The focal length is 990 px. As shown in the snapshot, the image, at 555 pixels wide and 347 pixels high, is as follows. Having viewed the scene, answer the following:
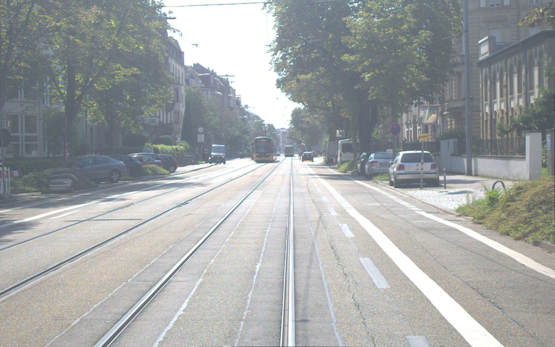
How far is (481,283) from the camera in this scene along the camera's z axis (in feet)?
38.0

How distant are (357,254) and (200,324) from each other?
5.98 meters

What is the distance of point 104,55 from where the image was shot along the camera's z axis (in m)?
48.5

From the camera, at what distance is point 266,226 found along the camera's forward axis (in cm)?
1932

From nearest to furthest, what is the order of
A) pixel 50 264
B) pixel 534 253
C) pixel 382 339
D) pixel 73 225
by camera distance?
pixel 382 339 < pixel 50 264 < pixel 534 253 < pixel 73 225

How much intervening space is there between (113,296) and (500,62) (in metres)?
65.6

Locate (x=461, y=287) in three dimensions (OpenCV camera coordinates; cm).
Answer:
(212, 133, 1130)

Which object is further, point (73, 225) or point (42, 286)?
point (73, 225)

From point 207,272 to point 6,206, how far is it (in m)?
17.2

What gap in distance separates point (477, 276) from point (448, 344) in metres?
4.38

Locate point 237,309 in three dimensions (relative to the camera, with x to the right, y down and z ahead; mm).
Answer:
(-374, 1354, 9703)

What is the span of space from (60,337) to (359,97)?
5884 cm

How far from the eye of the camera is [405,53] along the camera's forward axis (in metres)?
46.5

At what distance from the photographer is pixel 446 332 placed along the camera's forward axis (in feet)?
27.6

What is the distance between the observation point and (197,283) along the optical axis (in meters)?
11.6

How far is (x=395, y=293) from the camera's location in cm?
1054

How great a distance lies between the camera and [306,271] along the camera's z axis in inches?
494

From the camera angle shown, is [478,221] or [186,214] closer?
[478,221]

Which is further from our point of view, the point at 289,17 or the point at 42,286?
the point at 289,17

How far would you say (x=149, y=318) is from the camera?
928 centimetres

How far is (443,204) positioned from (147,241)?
42.4 feet

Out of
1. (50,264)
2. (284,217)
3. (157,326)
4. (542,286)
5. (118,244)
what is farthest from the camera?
(284,217)

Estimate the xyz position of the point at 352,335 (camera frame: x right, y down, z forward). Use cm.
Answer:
(65, 138, 827)
